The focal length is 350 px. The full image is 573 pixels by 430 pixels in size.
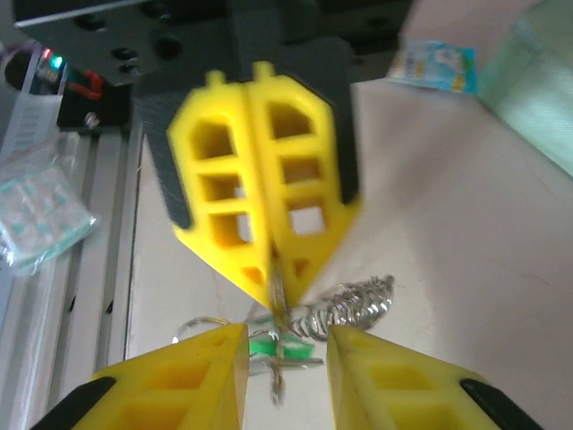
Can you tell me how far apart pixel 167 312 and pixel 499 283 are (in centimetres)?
28.9

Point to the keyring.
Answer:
[358, 300]

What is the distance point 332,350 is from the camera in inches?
3.37

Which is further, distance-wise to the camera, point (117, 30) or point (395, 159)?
point (395, 159)

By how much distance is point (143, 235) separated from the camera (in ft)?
1.012

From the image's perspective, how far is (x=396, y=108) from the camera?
405mm

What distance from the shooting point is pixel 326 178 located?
8.9cm

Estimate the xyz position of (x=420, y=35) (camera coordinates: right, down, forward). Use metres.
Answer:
(0.184, -0.243, 0.472)

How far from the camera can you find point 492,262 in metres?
0.324

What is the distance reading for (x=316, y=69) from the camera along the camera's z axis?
0.082 m

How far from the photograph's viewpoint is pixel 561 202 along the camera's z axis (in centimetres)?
36.2

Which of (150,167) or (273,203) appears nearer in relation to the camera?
(273,203)

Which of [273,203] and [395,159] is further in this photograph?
[395,159]

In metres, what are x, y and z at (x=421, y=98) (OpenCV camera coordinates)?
(0.163, -0.139, 0.417)

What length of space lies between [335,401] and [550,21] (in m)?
0.447

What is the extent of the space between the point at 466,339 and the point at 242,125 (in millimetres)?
289

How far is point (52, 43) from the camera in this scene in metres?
0.091

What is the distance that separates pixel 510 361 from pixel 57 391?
348 millimetres
